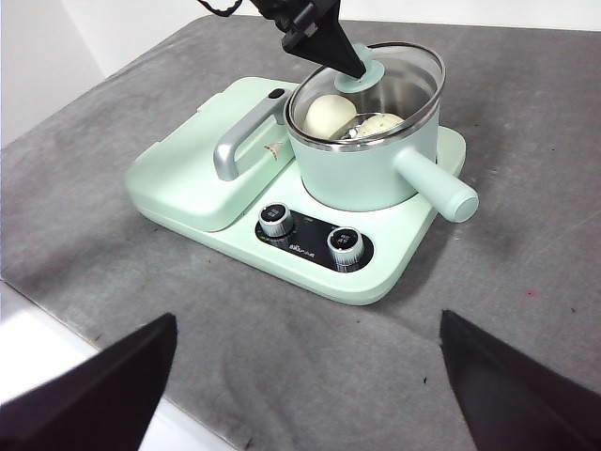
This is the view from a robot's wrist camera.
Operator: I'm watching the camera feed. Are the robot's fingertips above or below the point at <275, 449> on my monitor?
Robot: above
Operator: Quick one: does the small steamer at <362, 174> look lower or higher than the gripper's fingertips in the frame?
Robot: higher
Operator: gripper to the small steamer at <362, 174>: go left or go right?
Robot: right
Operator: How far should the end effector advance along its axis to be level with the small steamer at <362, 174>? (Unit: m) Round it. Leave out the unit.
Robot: 0.29
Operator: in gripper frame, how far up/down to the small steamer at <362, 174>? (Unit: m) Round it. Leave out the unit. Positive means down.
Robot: 0.03
